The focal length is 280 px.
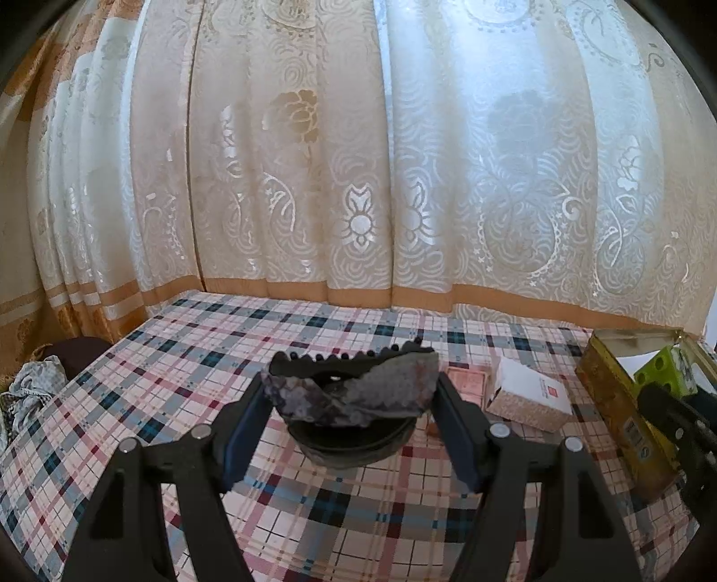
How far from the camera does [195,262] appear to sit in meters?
0.408

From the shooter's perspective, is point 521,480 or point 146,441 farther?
point 146,441

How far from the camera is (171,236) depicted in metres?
0.377

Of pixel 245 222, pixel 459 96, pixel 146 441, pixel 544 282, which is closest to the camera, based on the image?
pixel 146 441

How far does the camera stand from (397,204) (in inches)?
11.52

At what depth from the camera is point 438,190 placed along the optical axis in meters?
0.270

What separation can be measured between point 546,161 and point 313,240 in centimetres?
31.3

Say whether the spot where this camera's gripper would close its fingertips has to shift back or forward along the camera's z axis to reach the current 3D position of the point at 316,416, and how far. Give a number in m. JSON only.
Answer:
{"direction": "back", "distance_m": 0.040}

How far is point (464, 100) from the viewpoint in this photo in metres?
0.240

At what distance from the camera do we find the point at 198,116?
0.279m

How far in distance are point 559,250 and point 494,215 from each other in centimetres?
9.8

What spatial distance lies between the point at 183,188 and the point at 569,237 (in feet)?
1.794

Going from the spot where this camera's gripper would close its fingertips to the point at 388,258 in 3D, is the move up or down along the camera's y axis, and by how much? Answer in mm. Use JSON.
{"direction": "up", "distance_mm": 95}

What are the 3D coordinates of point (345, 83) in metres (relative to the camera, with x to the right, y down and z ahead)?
(-0.005, -0.247, 0.230)

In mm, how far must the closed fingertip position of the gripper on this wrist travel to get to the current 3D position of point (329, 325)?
203

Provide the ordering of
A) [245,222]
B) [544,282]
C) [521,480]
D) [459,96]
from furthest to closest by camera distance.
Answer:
[245,222] > [544,282] > [459,96] > [521,480]

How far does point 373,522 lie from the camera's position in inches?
4.96

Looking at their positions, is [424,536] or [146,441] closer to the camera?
[424,536]

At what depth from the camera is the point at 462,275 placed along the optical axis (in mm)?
341

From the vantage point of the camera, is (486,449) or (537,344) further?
(537,344)

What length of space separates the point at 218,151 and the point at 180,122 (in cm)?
10.0

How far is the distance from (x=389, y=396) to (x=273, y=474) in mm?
124

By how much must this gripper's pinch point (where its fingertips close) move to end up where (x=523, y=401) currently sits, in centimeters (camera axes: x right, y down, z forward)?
(12.8, 3.5, 3.4)

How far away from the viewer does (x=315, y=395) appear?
9.2 centimetres

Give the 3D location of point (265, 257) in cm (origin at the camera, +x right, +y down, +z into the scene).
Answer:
(-12.2, -7.1, 37.4)

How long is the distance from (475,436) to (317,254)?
31.7 centimetres

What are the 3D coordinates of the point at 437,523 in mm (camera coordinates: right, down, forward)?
(52, 131, 121)
